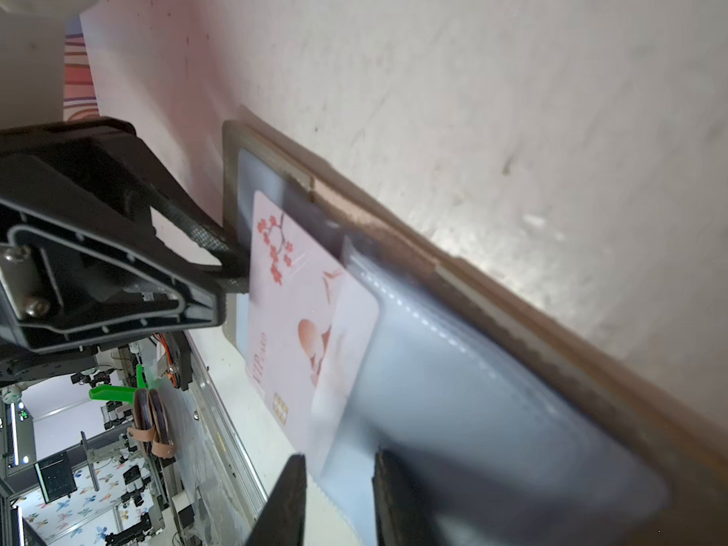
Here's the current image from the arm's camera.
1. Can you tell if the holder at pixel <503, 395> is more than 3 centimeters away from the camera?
yes
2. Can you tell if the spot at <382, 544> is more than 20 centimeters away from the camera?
no
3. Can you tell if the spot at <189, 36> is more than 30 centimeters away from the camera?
no
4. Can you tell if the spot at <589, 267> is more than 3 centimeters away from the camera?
yes
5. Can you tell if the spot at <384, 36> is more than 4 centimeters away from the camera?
yes
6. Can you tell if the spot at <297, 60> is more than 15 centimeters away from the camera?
no
